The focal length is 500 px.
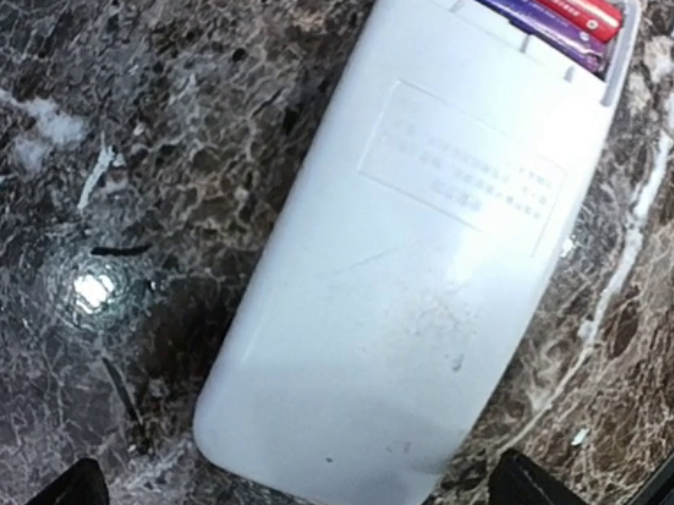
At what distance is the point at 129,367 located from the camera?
103 mm

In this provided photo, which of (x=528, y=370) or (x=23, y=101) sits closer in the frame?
(x=23, y=101)

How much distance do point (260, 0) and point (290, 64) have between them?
15mm

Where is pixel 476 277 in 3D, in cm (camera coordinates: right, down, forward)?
(2.6, 0.5, 9.0)

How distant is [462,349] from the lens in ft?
0.300

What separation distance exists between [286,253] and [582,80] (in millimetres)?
68

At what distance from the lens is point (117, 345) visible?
10.2 centimetres

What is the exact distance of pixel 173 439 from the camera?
108 millimetres

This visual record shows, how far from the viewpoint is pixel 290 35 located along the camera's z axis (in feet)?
0.311

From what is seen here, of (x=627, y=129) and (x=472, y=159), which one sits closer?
(x=472, y=159)

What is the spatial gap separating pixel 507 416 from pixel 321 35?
0.100 metres

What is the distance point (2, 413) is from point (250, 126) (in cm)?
9.6

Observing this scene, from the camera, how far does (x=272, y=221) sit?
0.332 feet

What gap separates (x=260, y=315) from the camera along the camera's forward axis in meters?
0.087

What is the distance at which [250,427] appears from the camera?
0.090 metres

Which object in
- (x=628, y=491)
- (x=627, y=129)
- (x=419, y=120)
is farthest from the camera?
(x=628, y=491)

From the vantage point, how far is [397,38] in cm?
8.1

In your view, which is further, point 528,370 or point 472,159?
point 528,370

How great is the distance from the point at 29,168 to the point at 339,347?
7.6 cm

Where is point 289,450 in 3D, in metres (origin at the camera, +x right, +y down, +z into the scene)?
(-0.009, 0.039, 0.091)

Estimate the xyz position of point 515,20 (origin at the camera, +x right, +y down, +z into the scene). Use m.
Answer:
(0.036, -0.044, 0.085)

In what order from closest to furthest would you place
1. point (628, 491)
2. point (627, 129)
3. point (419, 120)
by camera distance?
point (419, 120)
point (627, 129)
point (628, 491)

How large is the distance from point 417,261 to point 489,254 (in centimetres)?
1.5
